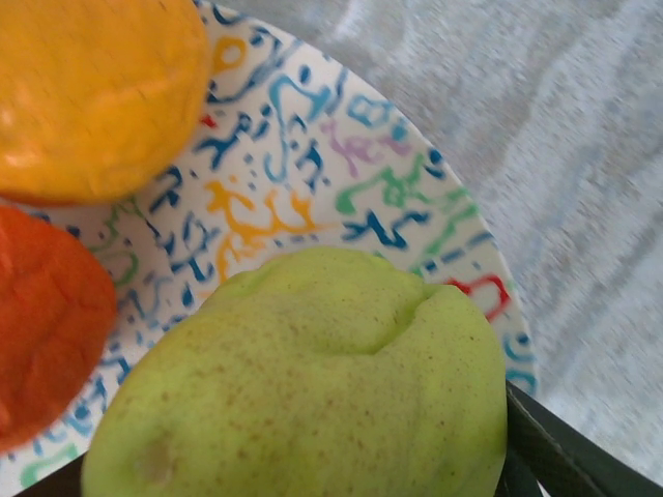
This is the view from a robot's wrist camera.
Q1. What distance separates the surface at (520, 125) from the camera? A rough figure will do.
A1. About 5 inches

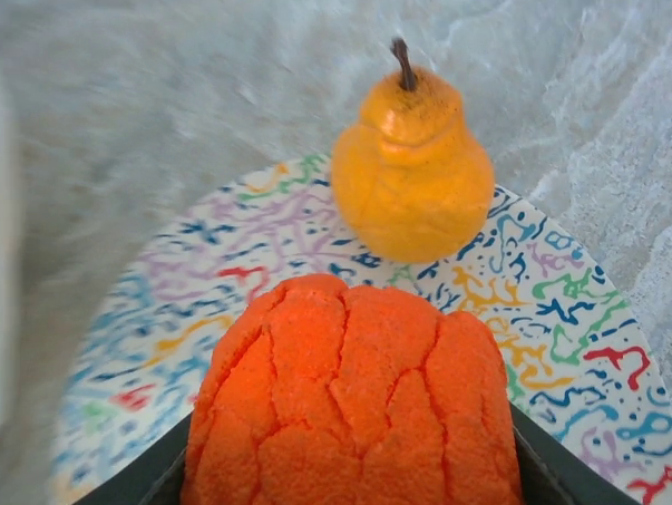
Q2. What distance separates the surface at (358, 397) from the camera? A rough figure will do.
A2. About 3 inches

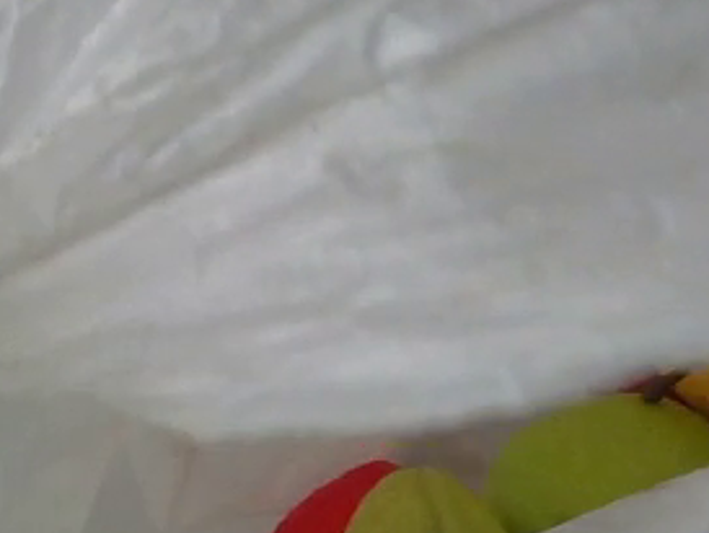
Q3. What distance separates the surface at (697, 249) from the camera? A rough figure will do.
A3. About 9 inches

